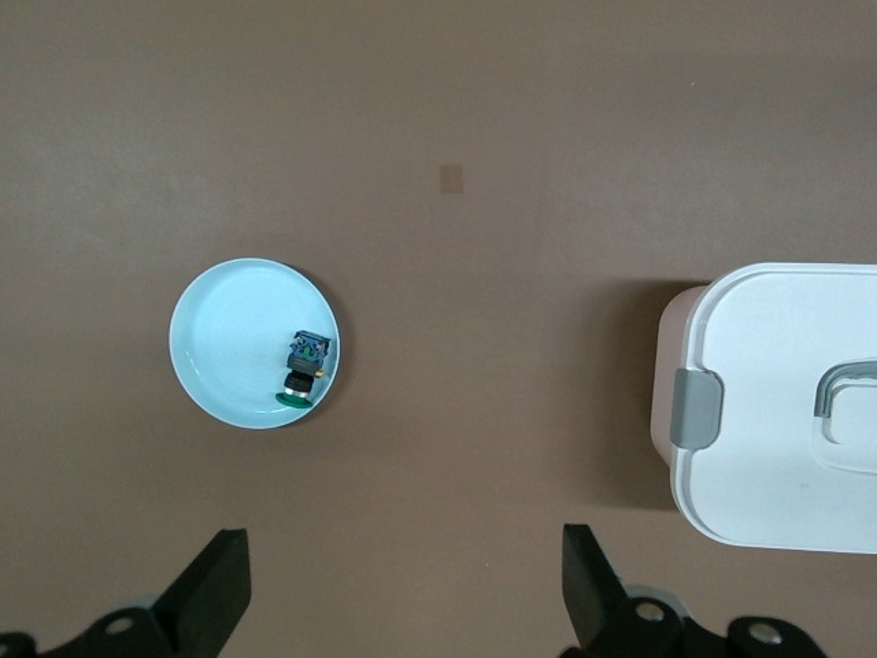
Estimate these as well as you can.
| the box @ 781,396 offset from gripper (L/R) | right by 28 cm |
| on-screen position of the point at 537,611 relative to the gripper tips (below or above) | below |
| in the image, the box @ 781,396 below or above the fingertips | above |
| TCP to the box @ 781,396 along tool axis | 26 cm |
